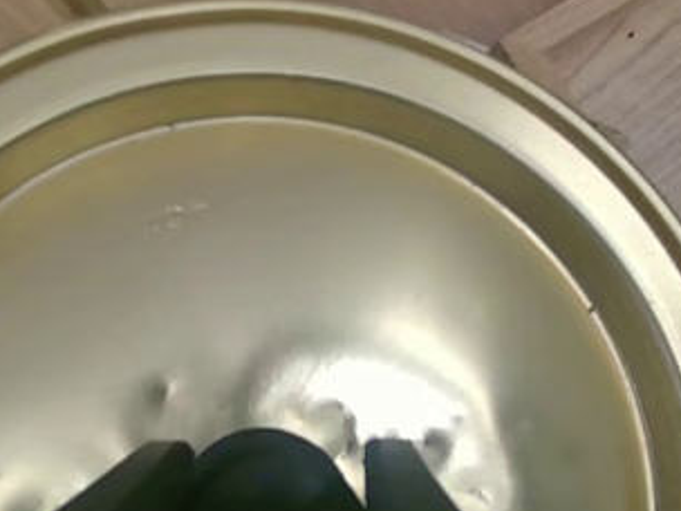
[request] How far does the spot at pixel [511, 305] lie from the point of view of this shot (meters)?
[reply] Looks like 0.151 m.
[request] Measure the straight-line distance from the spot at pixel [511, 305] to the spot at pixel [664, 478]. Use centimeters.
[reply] My estimate is 4.0 cm.
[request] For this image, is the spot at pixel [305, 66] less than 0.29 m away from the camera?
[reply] Yes.
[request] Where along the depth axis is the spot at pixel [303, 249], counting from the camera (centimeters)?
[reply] Its depth is about 14.8 cm.
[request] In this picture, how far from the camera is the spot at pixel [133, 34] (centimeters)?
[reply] The depth is 14.5 cm.
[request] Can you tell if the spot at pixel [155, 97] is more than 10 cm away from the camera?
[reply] Yes.
